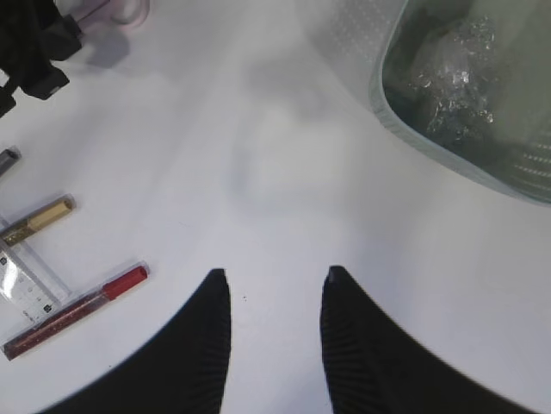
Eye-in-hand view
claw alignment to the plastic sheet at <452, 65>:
Right: 5.0 inches; up: 1.2 inches.
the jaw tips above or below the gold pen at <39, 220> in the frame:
Below.
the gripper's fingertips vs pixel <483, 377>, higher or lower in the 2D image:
Higher.
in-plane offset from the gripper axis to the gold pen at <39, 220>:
Left: 7.0 inches; down: 3.3 inches.
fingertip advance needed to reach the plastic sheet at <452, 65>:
7.7 inches.
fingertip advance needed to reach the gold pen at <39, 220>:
7.8 inches.
